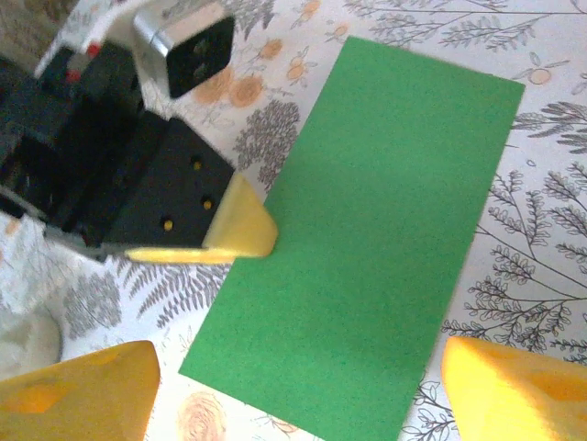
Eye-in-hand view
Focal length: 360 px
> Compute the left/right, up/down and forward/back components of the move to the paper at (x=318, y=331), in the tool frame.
0.9 cm right, 4.3 cm down, 5.7 cm forward.
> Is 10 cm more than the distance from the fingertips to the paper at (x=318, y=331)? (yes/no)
Yes.
